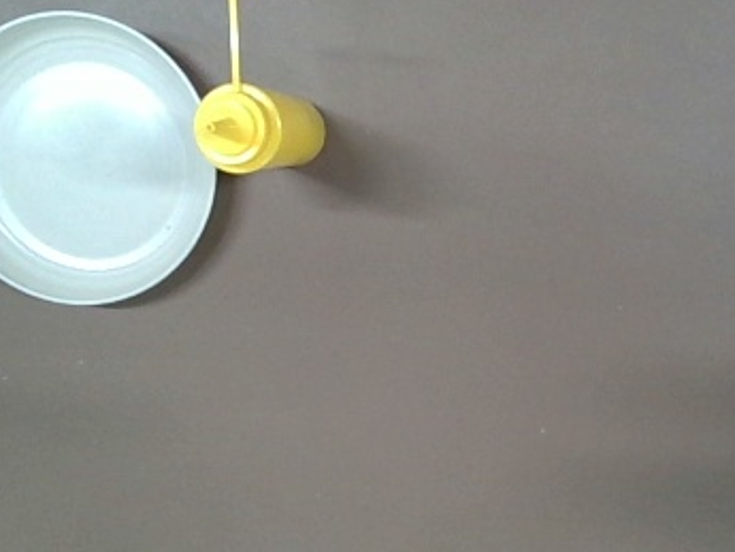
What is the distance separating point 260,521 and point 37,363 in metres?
0.202

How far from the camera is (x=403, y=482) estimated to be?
605 mm

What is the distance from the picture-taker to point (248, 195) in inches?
23.11

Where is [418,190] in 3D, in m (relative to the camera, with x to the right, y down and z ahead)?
(0.036, -0.059, 0.571)

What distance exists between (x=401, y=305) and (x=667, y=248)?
19.0cm

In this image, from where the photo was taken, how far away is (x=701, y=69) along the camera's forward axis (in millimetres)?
536

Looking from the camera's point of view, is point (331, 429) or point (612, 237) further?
point (331, 429)

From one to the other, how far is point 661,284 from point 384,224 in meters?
0.197

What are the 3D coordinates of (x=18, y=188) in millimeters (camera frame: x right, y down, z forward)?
(-245, -61, 602)

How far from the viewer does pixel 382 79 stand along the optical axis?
0.563 meters

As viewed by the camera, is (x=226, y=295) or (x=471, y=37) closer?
(x=471, y=37)

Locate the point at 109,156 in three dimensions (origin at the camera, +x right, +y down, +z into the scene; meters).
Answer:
(-0.178, -0.083, 0.591)

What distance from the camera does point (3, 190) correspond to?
23.75 inches

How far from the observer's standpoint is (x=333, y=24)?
1.846ft

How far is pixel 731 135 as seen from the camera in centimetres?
54.0

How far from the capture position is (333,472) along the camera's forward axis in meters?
0.610

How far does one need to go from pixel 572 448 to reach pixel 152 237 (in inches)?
13.14

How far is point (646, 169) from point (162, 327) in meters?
0.360

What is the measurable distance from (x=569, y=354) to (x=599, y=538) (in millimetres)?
141

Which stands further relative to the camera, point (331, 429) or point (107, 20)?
point (331, 429)

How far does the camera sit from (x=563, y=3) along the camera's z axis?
21.32 inches
